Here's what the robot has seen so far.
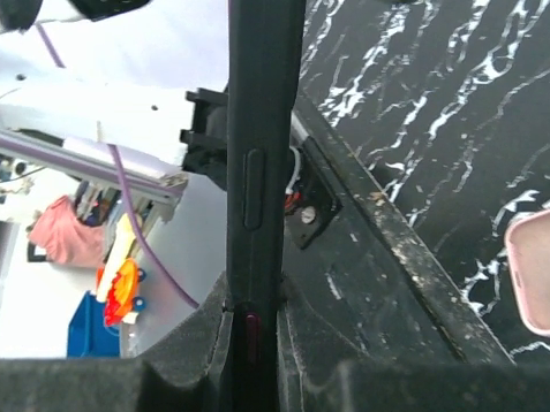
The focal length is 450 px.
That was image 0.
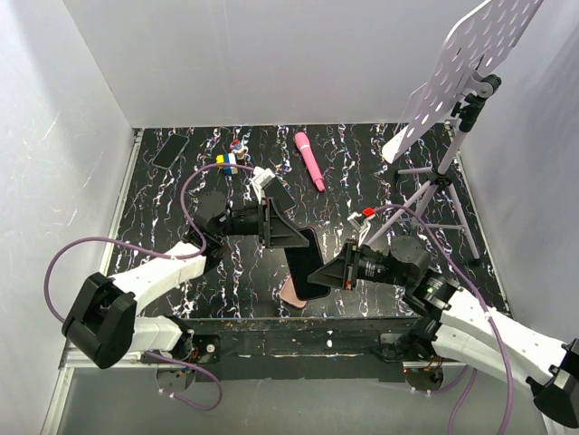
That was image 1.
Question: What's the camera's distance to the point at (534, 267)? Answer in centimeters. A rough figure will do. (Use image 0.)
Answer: The depth is 29 centimetres.

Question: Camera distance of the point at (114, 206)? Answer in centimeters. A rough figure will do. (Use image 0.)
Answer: Approximately 107 centimetres.

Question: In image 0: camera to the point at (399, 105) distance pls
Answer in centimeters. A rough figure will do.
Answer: Approximately 43 centimetres.

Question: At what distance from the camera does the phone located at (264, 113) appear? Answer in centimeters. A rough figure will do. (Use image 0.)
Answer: Looks like 8 centimetres.

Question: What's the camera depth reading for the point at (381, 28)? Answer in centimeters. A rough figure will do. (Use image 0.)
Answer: The depth is 49 centimetres.

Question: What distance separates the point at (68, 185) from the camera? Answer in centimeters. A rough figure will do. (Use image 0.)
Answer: Approximately 138 centimetres.

